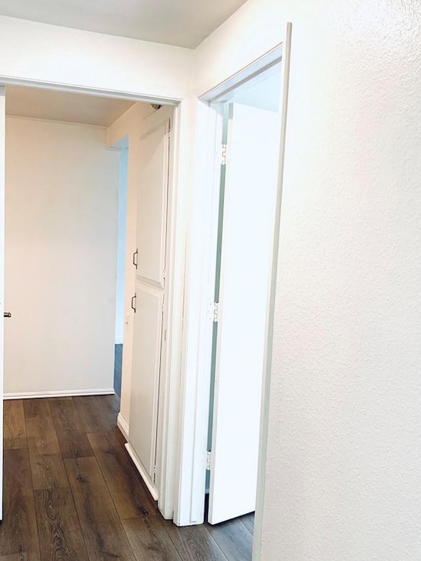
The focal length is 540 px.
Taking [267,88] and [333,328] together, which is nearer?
[333,328]

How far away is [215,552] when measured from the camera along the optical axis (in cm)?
249

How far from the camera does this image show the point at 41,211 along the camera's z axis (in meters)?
4.48

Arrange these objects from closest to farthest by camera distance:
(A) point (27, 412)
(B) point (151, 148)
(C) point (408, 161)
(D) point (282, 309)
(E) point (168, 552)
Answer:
(C) point (408, 161) < (D) point (282, 309) < (E) point (168, 552) < (B) point (151, 148) < (A) point (27, 412)

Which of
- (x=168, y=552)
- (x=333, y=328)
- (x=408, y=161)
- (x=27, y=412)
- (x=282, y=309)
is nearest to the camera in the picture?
(x=408, y=161)

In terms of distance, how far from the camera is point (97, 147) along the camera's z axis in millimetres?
4596

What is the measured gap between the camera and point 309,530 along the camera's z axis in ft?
5.01

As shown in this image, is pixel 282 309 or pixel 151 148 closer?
pixel 282 309

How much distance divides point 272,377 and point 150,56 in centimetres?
164

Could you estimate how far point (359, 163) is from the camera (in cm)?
135

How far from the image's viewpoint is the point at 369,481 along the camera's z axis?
127 cm

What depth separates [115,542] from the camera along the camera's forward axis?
2528 millimetres

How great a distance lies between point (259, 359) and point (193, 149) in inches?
43.6

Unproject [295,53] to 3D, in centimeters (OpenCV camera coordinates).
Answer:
(26, -71, 170)

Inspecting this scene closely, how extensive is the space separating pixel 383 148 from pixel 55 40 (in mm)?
1723

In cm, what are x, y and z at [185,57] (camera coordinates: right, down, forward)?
(-12, -107, 261)

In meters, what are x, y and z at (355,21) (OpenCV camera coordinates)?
(0.37, -0.66, 1.40)

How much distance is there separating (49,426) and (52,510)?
3.95 feet

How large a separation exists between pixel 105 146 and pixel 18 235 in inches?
41.3

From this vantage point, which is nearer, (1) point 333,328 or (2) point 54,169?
(1) point 333,328

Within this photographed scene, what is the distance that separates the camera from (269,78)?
8.36 ft

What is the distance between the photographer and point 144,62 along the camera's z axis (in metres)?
2.53

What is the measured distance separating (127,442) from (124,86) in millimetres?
2380
